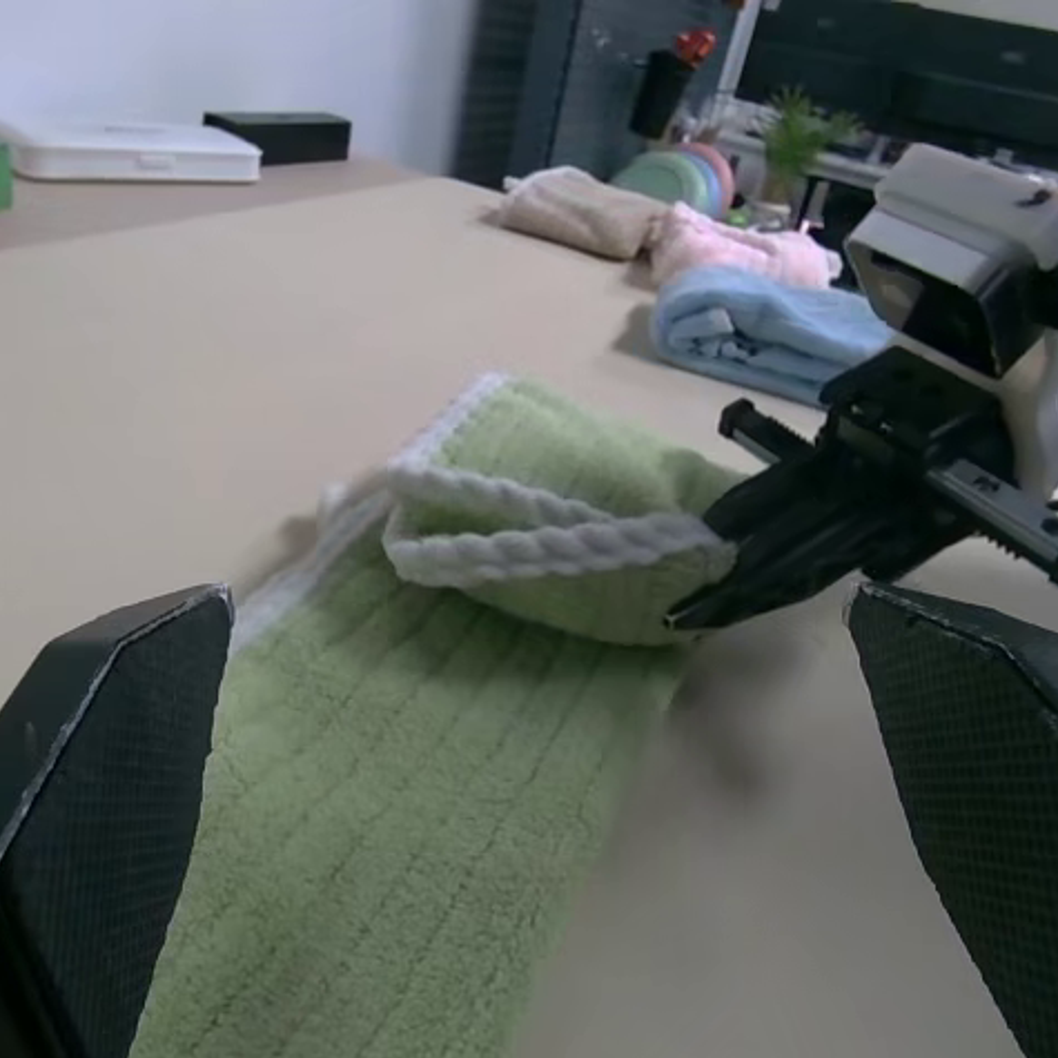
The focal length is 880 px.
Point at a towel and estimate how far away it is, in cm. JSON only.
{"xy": [729, 324], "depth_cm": 50.4}
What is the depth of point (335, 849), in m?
0.179
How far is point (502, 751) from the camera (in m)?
0.209
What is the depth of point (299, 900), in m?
0.168
